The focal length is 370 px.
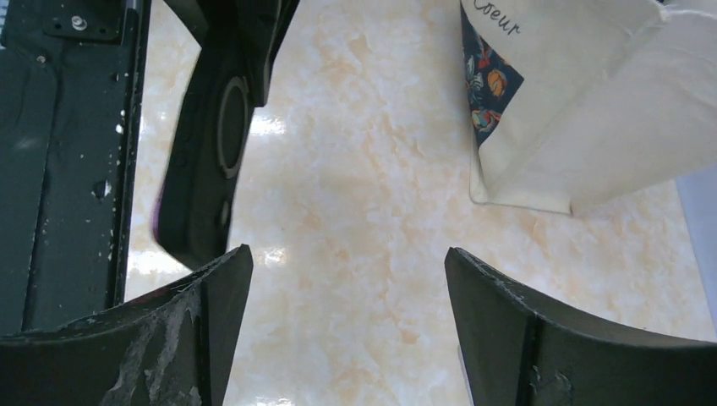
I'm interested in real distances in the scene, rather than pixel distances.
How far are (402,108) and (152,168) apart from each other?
0.288m

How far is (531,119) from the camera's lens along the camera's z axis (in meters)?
0.336

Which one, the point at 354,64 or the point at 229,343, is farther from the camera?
the point at 354,64

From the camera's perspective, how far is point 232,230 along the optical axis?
37.5 centimetres

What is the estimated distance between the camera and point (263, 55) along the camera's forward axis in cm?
19.4

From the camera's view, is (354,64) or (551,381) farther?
(354,64)

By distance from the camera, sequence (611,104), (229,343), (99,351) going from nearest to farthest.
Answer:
1. (99,351)
2. (229,343)
3. (611,104)

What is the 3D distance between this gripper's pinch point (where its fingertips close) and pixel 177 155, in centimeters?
8.6

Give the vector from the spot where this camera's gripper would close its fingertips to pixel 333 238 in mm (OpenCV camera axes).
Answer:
(-23, 15, 246)

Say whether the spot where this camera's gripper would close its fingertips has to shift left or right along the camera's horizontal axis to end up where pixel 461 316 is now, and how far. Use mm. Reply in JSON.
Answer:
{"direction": "right", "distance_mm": 40}

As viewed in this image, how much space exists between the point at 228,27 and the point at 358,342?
12.13 inches

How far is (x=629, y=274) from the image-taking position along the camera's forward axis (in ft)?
1.542

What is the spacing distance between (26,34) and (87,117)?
10.6 cm

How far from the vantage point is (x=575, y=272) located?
45.2cm

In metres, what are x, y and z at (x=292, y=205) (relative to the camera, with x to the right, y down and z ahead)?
(-0.071, 0.000, 0.394)

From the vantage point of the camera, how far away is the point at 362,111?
439mm

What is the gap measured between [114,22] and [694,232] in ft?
2.566

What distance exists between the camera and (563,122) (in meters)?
0.307

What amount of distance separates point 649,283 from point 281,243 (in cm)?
47.6

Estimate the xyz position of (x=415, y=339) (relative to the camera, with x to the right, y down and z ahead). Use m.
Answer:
(0.060, 0.143, 0.388)

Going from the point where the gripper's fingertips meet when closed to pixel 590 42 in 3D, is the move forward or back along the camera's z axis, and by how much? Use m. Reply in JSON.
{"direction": "forward", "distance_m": 0.110}

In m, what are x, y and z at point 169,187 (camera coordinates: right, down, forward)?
(-0.079, -0.008, 0.152)

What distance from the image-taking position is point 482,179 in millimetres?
447

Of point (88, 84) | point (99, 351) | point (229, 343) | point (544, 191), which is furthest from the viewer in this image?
point (544, 191)

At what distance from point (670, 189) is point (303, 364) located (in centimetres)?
55.9

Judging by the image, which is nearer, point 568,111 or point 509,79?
point 568,111

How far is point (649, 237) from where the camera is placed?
49.2 centimetres
